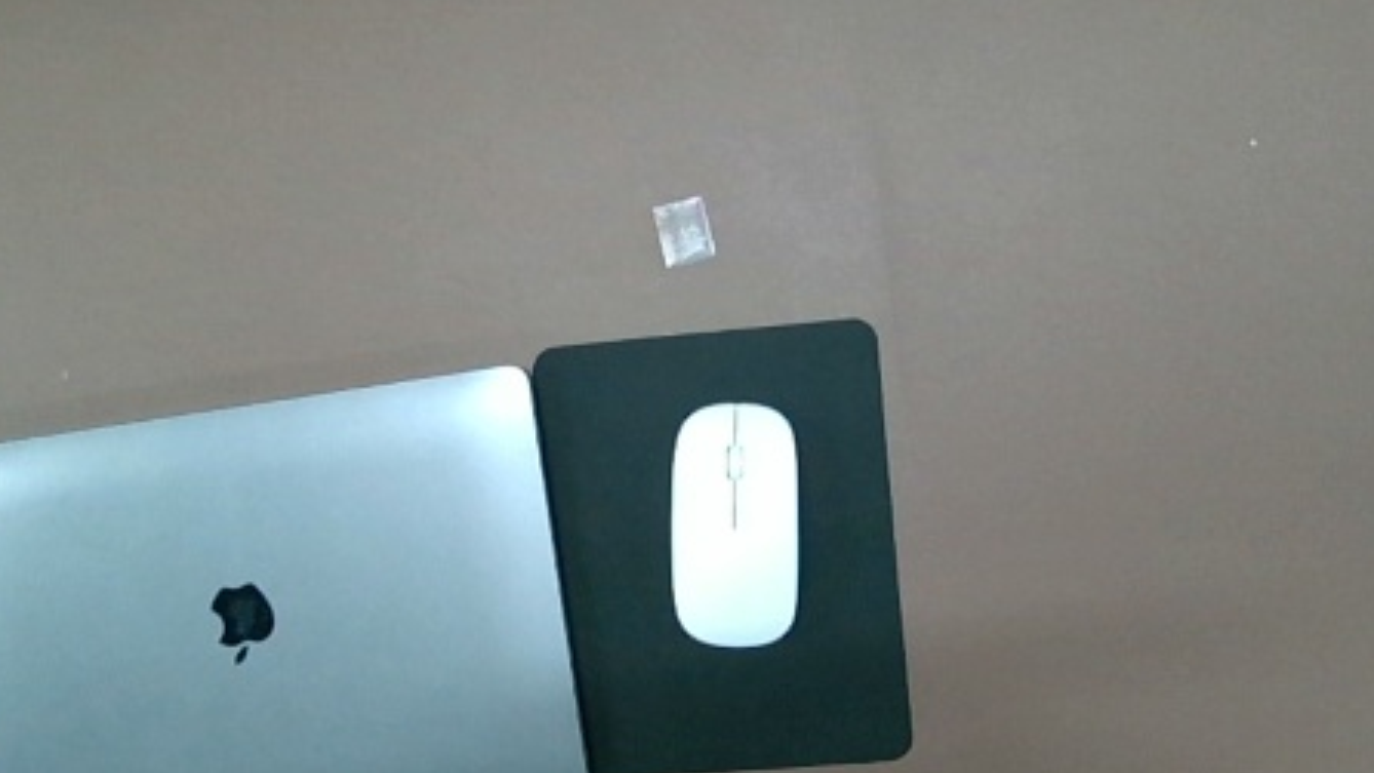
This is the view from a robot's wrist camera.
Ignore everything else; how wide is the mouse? 57 mm
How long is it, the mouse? 114 mm
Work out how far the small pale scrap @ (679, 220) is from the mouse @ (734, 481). 125 mm
